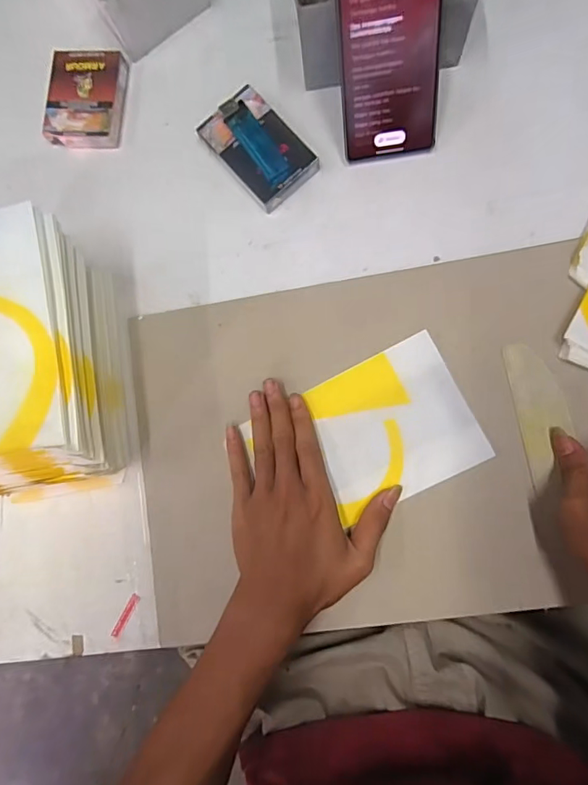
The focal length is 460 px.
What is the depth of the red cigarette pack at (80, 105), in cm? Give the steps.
Endpoints: (85, 50), (85, 148)
True size ≈ 9.2 cm
Apparent size = 148 - 50 = 98 px
Distance = focal length × true size / apparent size = 460 × 9.2 / 98 = 43.2 cm
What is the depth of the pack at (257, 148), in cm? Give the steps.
Endpoints: (219, 105), (296, 188)
True size ≈ 9.9 cm
Apparent size = √((296 - 219)² + (188 - 105)²) = 113 px
Distance = focal length × true size / apparent size = 460 × 9.9 / 113 = 40.3 cm
